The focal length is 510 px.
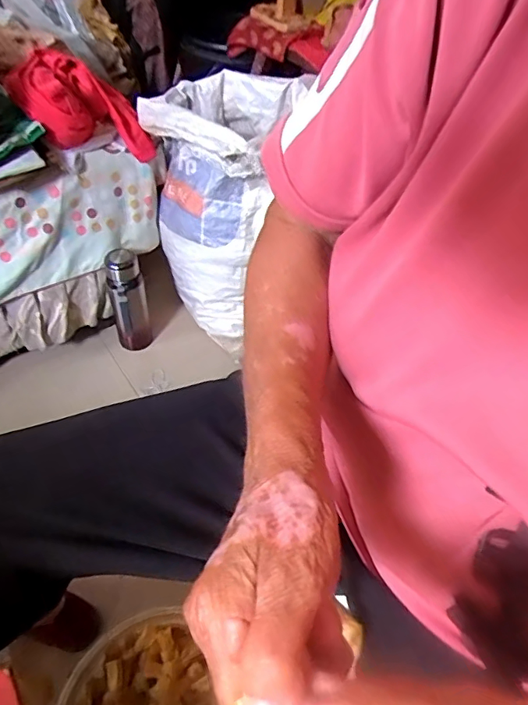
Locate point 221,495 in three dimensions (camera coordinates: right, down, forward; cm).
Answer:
(-3.4, 11.3, 39.1)

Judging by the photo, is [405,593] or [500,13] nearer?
[500,13]

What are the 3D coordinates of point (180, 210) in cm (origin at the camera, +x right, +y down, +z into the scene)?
(-16.0, -26.8, 97.6)

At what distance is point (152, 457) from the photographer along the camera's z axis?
15.45 inches

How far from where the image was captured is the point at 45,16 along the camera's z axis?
4.253ft

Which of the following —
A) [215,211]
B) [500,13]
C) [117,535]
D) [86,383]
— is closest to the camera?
[500,13]

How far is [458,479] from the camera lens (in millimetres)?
276

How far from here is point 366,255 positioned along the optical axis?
296 mm

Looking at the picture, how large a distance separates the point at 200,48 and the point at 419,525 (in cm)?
134.9

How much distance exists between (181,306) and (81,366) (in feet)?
0.861

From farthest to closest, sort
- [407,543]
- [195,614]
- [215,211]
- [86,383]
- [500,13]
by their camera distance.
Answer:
[86,383]
[215,211]
[407,543]
[500,13]
[195,614]

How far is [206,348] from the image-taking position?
3.708 ft

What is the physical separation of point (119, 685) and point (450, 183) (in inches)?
22.14

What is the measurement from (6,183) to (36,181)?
1.85 inches

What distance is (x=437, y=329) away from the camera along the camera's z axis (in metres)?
0.255

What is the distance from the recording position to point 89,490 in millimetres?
373

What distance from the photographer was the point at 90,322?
1068mm

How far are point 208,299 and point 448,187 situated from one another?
0.872 metres

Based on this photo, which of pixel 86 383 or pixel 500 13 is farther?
pixel 86 383

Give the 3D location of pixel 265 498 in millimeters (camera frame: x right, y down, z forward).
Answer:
(1, 63, 215)

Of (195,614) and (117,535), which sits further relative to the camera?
(117,535)

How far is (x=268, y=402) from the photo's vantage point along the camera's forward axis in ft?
0.863
